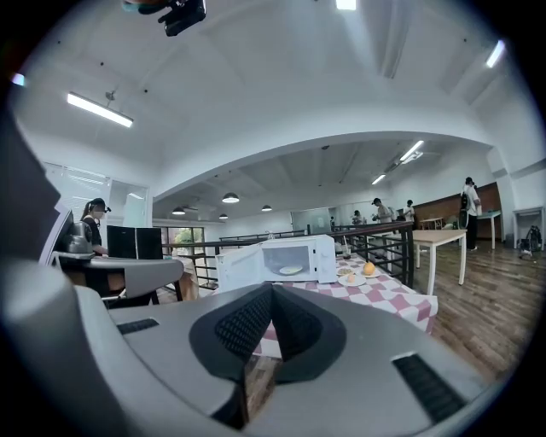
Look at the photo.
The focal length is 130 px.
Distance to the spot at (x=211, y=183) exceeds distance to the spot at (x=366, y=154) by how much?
~0.94 meters
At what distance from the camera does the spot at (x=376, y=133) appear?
~1.20 meters
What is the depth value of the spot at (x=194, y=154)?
~2.05 meters
